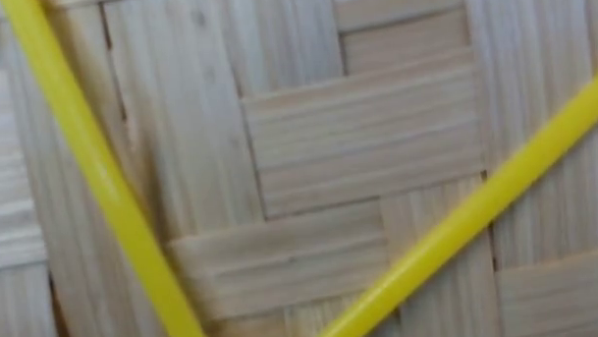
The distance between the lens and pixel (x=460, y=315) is 11.6 centimeters.
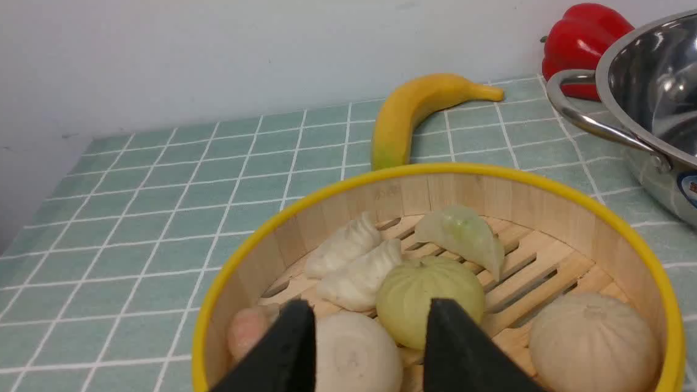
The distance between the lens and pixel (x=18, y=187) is 65.7 centimeters.
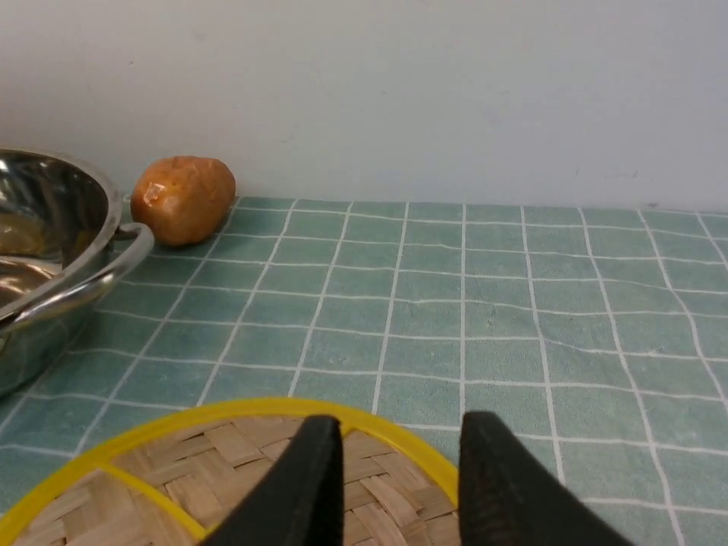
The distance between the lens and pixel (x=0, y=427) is 34.8 centimeters.
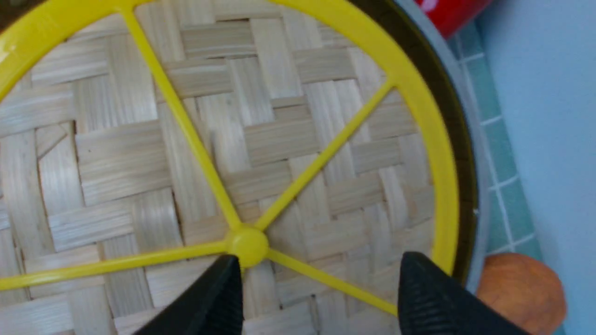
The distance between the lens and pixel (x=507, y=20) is 27.5 centimeters.
